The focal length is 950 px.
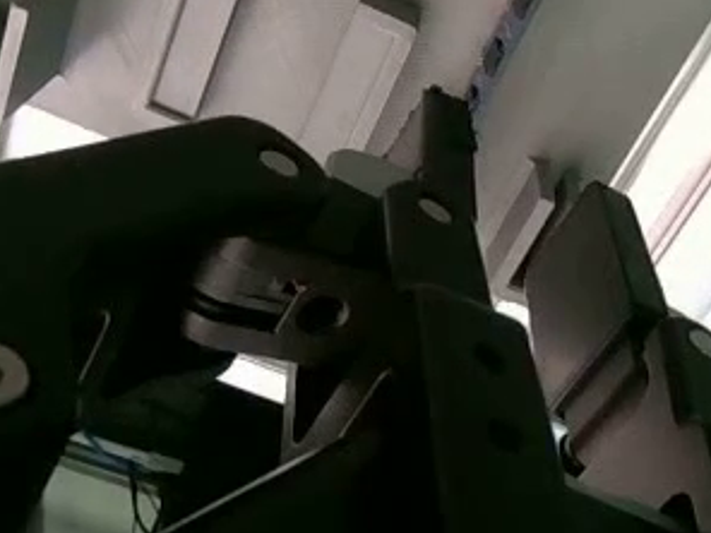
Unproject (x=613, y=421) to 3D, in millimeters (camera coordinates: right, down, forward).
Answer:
(32, 19, 115)

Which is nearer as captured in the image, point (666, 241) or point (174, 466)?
point (666, 241)

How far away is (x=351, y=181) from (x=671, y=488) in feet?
0.173

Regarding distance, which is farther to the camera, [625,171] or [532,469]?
[625,171]

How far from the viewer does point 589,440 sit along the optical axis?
11.9 centimetres

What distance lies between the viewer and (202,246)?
0.325 feet

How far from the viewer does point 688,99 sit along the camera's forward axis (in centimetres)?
27.2

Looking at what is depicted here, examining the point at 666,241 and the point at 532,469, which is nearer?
the point at 532,469

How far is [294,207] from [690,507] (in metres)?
0.053

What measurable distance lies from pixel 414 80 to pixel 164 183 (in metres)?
0.183

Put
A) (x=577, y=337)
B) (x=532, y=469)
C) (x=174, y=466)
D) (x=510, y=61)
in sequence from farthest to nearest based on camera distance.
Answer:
(x=174, y=466) > (x=510, y=61) > (x=577, y=337) > (x=532, y=469)

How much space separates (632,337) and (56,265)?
0.233 feet

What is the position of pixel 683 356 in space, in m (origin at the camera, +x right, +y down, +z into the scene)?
(0.039, 0.011, 0.111)

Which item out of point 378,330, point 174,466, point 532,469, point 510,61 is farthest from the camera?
point 174,466

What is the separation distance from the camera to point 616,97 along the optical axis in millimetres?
269

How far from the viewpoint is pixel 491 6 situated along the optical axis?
0.259 metres

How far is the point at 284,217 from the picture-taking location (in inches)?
4.18

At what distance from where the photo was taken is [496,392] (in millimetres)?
86

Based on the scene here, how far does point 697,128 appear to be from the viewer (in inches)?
10.90

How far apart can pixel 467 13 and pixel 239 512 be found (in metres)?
0.211

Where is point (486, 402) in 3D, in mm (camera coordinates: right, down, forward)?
(12, 12, 85)

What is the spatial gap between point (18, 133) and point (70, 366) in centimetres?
24.9

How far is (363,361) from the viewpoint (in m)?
0.103
